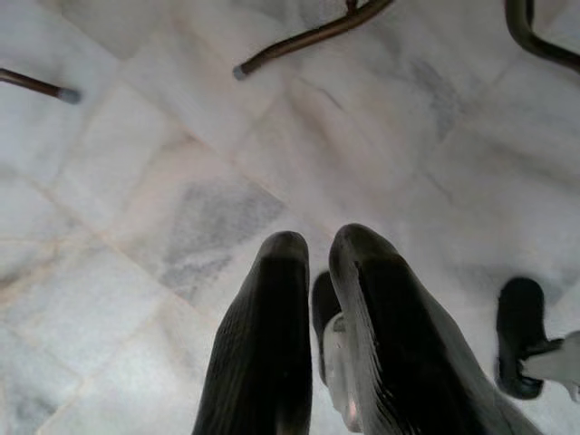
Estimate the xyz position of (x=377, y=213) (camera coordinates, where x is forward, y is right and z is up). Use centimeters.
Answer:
(65.6, 14.9, 0.6)

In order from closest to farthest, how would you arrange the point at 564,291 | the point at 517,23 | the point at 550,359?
the point at 517,23 < the point at 550,359 < the point at 564,291

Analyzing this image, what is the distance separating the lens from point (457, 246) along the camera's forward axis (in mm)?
642

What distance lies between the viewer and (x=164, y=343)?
66.7 centimetres

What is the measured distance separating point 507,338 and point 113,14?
962 mm

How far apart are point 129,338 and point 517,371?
663mm

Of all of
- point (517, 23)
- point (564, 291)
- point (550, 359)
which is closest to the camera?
point (517, 23)

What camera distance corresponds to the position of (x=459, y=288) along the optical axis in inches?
25.11

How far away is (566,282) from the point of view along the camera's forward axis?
629 mm

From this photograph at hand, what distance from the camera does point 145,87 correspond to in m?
0.71

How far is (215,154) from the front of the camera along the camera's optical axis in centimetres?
68.2

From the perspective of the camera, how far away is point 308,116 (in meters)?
0.68

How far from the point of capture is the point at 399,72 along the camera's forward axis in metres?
0.67

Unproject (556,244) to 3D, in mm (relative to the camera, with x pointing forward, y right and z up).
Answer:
(633, 455, -47)

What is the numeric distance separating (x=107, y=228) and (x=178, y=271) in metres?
0.16

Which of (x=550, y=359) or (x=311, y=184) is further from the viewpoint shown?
(x=311, y=184)

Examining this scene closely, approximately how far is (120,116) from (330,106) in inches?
15.76

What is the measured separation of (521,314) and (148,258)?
655mm

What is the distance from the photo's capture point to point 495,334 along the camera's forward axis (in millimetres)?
631

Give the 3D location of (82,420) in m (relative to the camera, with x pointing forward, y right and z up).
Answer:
(0.670, -0.385, -0.370)

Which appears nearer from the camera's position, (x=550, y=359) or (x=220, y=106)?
(x=550, y=359)

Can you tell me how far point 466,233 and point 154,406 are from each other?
63.5cm
